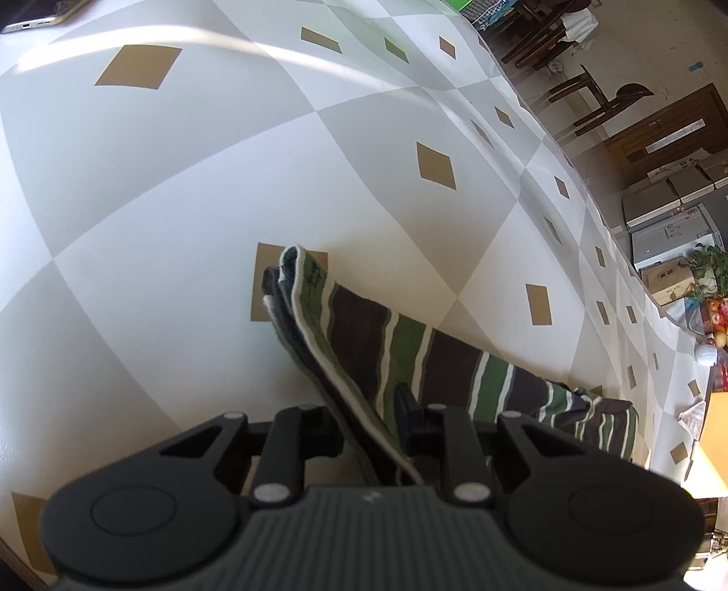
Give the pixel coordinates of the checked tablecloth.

(227, 181)

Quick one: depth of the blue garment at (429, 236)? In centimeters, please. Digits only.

No blue garment visible.

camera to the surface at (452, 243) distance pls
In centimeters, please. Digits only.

26.9

